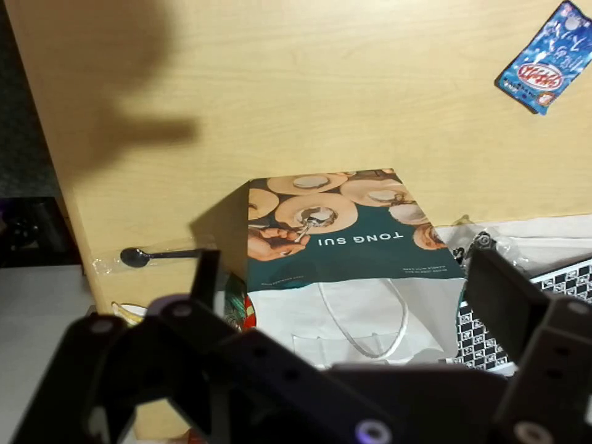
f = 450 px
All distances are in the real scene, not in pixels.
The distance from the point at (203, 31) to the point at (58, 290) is 104.0 centimeters.
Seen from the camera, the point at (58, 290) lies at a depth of 128.9 centimeters.
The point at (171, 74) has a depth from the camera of 57.3 centimeters.
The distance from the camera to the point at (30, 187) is 88.2 centimeters.
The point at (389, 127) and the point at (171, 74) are 30.2 centimeters apart.
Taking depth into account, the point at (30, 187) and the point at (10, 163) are 5.9 centimeters apart.
